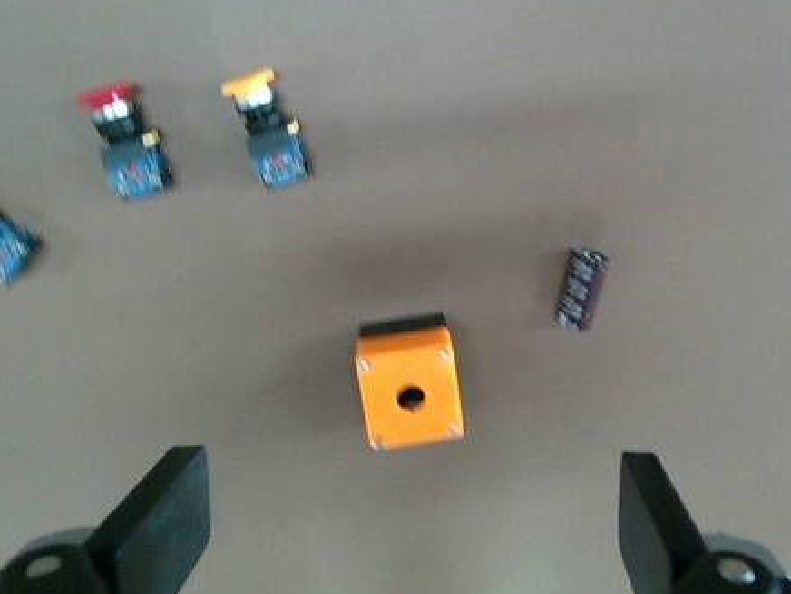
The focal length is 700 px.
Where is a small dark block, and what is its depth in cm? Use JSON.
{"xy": [583, 287], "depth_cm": 55.9}
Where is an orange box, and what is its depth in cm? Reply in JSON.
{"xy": [410, 387], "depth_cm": 54.0}
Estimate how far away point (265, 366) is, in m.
0.57
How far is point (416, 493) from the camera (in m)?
0.62
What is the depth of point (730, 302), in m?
0.60
